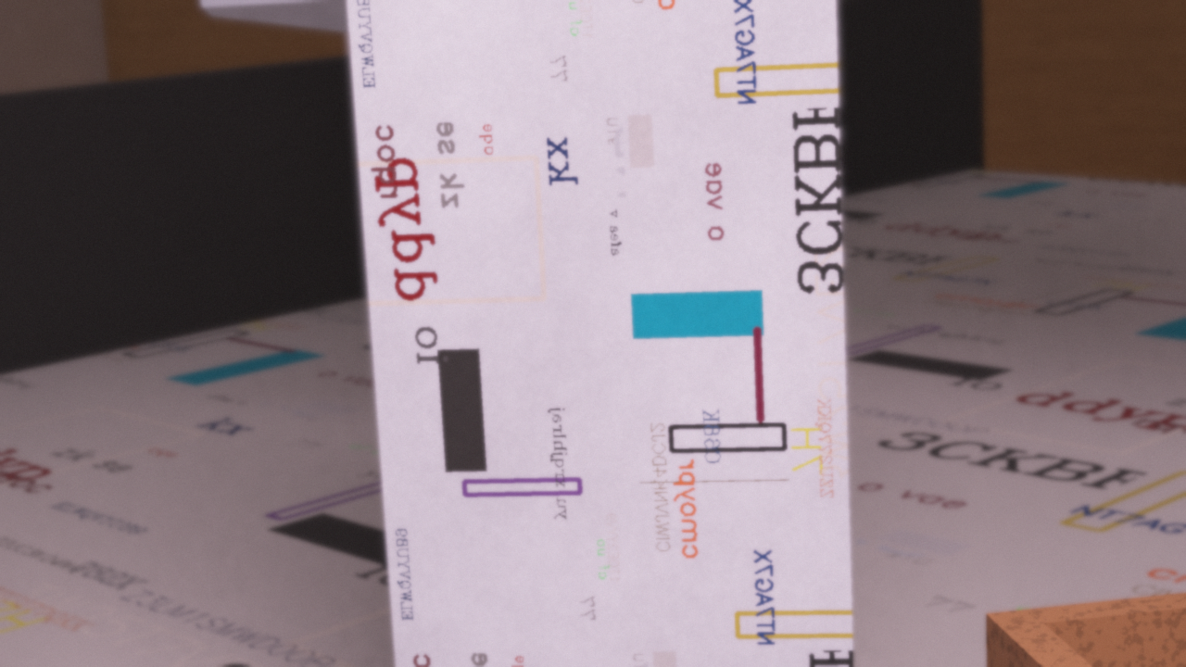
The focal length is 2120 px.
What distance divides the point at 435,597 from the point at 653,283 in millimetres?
62

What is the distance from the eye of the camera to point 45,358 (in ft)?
2.745

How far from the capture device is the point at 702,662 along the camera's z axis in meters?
0.333

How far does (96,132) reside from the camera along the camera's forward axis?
0.841 m

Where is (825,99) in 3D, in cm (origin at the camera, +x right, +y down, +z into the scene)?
(3.4, -3.5, 31.3)

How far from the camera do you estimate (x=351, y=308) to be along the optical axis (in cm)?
92.4

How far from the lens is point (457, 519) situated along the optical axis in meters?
0.333

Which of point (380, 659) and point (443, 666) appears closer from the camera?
point (443, 666)

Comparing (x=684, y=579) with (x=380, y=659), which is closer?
(x=684, y=579)

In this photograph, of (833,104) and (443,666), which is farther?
(443,666)

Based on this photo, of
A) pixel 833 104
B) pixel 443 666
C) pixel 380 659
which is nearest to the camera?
pixel 833 104

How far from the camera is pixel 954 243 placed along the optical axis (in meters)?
1.009

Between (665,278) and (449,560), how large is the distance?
57 millimetres

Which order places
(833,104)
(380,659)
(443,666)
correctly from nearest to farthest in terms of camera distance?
1. (833,104)
2. (443,666)
3. (380,659)

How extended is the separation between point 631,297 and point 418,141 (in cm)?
4.0

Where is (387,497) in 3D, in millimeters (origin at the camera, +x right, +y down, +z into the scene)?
(-32, 26, 333)

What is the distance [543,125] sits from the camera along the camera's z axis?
1.043 ft

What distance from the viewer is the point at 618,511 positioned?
0.329 meters

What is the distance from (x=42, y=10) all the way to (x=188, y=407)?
3773 millimetres

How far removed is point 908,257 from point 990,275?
0.204 ft

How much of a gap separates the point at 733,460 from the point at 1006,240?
2.325 ft

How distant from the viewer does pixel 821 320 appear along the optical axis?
0.320m

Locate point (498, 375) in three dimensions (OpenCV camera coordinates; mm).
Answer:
(-15, 7, 327)
